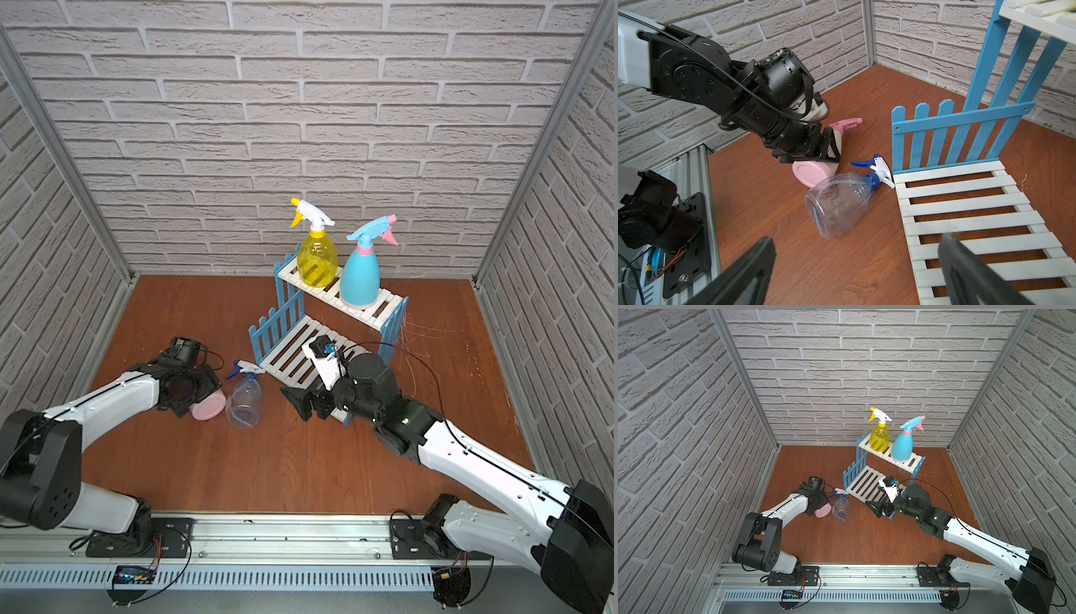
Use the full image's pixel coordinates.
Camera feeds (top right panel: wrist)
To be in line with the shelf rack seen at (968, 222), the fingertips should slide 19 cm to the right.
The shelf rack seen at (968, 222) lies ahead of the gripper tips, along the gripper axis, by 15 cm.
